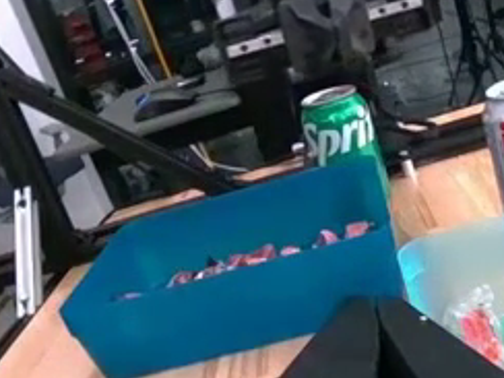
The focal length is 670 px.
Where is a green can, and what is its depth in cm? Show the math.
Position in the image: (337, 118)
Opposite edges: (309, 152), (375, 136)
Size in the image = sqrt((375 - 309)^2 + (152 - 136)^2) = 68 px
Physical size ≈ 6.4 cm
Depth = focal length * physical size / size in the image = 670 * 6.4 / 68 = 63.1 cm
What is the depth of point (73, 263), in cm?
79.2
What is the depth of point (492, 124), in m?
0.465
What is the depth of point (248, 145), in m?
1.260
